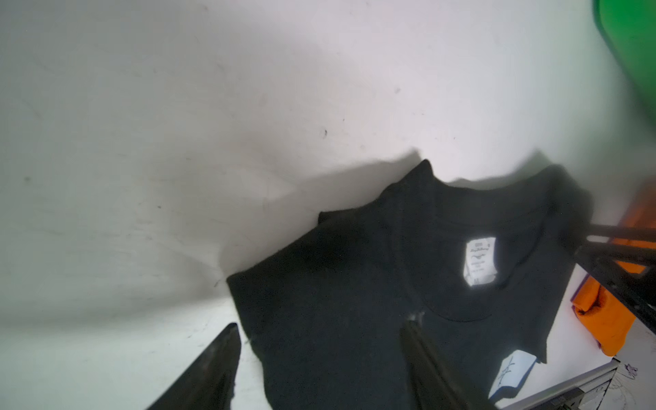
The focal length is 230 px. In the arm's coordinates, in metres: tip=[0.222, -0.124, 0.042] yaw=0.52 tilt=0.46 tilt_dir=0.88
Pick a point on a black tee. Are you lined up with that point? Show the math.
Black tee: at (354, 284)
Where the gripper would land: (303, 294)
Error right in the image: about 0.029 m
Error up in the image: about -0.002 m
Image right, in the arm's axes = (cos(yaw), sin(yaw)) = (cos(0.52), sin(0.52)) = (0.868, 0.497)
Image up, in the arm's axes = (-sin(yaw), cos(yaw)) = (-0.497, 0.868)
Move = error right * image right + error up * image up = 0.029 * (0.868, 0.497) + (-0.002) * (-0.497, 0.868) = (0.026, 0.013) m
Target = tip + move = (0.222, -0.124) + (0.026, 0.013) = (0.248, -0.111) m
Length of the move = sqrt(0.026^2 + 0.013^2) = 0.029 m
Lined up (within 0.02 m)? 0.029 >= 0.02, so no
